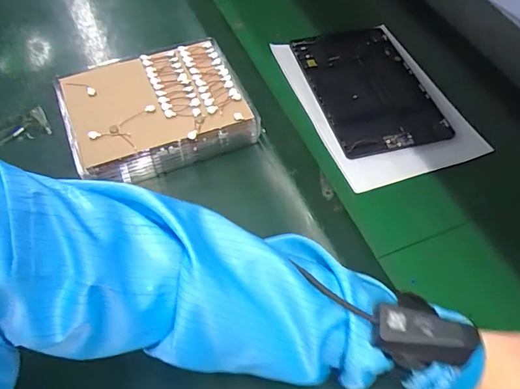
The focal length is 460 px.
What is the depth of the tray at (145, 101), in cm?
57.4
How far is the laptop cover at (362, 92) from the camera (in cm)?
65.6
